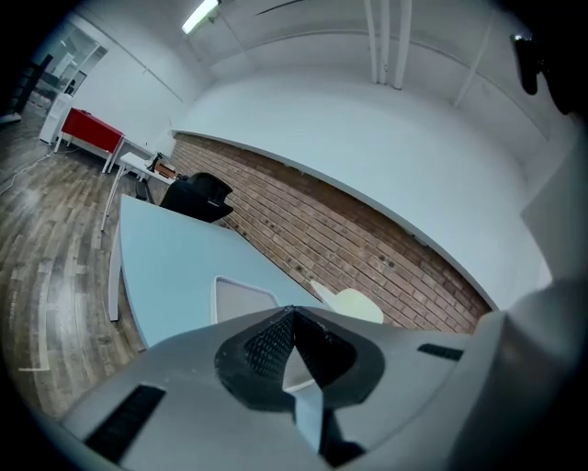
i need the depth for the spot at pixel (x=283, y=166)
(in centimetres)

111.3 centimetres

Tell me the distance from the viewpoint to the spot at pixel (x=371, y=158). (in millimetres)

777 millimetres

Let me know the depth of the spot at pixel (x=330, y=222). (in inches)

36.2 inches

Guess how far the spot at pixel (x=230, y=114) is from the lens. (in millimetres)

1386 millimetres

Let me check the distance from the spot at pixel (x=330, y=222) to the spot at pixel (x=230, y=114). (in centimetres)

192.6 centimetres

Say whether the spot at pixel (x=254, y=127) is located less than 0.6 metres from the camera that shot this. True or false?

false

